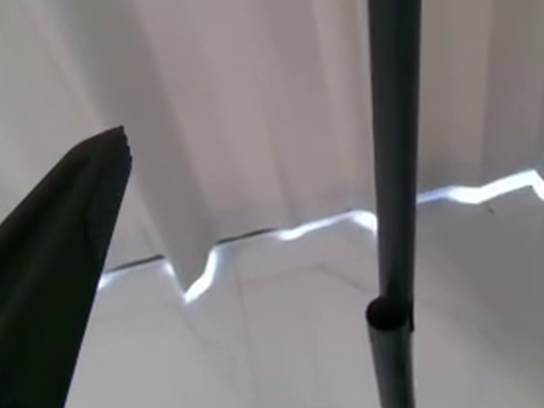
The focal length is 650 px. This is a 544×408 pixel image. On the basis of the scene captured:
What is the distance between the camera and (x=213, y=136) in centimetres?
115.5

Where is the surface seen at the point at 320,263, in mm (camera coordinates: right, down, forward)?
(101, 119, 1297)

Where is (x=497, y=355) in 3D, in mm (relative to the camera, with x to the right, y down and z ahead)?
(397, 266, 1102)

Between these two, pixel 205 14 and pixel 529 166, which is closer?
pixel 205 14

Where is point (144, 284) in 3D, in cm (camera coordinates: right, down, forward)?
(-25.4, 16.3, 133.5)

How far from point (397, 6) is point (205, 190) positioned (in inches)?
42.05

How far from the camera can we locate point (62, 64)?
92.5cm

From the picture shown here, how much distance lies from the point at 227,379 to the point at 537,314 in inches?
22.54

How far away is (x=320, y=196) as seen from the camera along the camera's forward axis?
1.30 meters

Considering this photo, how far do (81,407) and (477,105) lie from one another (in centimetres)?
91.2

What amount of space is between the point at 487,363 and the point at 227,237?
1.871ft

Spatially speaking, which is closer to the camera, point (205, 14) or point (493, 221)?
point (205, 14)

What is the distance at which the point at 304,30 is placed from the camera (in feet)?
3.33

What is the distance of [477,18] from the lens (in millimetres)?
1035

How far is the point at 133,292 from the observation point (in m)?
1.33

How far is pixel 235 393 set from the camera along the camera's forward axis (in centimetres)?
114.6

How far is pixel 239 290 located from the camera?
1.29m

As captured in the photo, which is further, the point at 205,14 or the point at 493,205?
the point at 493,205

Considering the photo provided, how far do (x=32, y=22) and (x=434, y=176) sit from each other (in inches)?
31.99

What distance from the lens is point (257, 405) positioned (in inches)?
44.32

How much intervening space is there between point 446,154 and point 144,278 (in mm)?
666
